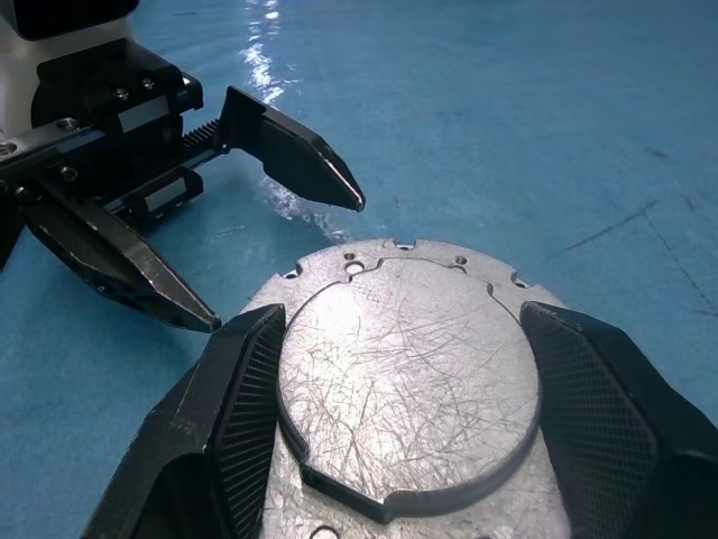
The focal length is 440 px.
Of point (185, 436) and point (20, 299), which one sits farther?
point (20, 299)

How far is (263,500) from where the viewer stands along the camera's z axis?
0.250 feet

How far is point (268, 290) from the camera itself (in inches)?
4.48

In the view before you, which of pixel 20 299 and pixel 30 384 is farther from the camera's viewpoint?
pixel 20 299

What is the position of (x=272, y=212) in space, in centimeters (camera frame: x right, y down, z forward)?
(-3.6, -2.7, 19.8)

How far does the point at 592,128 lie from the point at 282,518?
253 mm

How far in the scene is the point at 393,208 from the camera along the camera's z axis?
199 millimetres

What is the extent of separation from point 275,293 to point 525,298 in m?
0.062

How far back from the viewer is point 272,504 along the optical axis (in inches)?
2.98

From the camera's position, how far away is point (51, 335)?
154 mm

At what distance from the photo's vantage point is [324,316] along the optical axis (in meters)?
0.101

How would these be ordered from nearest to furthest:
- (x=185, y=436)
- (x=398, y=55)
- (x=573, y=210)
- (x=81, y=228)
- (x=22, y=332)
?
(x=185, y=436)
(x=81, y=228)
(x=22, y=332)
(x=573, y=210)
(x=398, y=55)

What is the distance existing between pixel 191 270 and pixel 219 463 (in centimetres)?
12.7

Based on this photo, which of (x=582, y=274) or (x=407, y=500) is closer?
(x=407, y=500)

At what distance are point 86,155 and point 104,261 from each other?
0.141 ft

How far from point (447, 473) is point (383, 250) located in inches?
2.46

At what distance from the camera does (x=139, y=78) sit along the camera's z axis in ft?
0.484

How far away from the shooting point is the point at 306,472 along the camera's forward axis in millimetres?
77

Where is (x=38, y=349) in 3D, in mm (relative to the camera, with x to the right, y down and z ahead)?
(-108, 26, 150)

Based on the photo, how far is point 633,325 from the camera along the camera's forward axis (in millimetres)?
157

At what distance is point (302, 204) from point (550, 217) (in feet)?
0.362

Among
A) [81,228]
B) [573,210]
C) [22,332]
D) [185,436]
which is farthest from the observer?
[573,210]

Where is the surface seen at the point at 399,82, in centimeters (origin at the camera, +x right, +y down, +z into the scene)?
(3.0, -12.1, 28.0)
